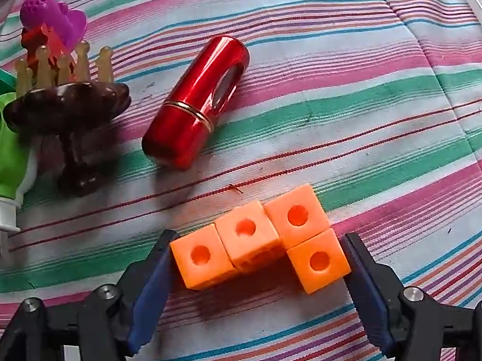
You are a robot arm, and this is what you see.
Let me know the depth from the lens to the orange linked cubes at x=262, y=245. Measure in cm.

Close to 10.0 cm.

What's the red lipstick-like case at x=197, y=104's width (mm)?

About 25 mm, judging by the image.

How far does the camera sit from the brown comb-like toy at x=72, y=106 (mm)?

Approximately 92 mm.

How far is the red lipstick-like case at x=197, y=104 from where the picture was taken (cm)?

12.0 cm.

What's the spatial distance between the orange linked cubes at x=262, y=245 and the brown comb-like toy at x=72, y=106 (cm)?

My estimate is 9.0 cm.

